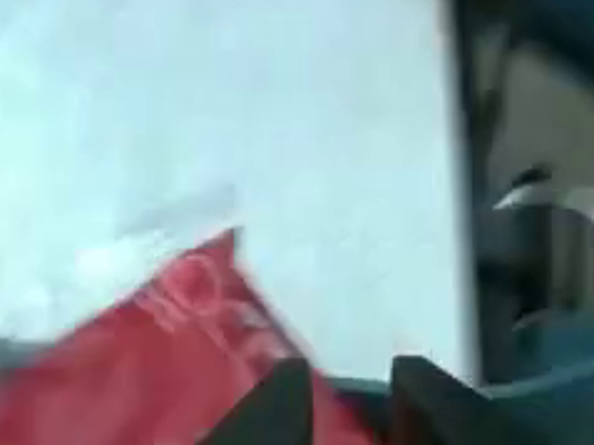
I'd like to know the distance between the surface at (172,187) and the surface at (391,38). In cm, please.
approx. 12.2 cm

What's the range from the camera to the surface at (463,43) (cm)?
approx. 35.4 cm

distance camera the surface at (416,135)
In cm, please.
approx. 32.7 cm

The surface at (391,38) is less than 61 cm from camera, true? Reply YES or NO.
YES

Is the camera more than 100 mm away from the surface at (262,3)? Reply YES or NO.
YES

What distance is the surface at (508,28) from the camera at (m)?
approx. 0.365 m

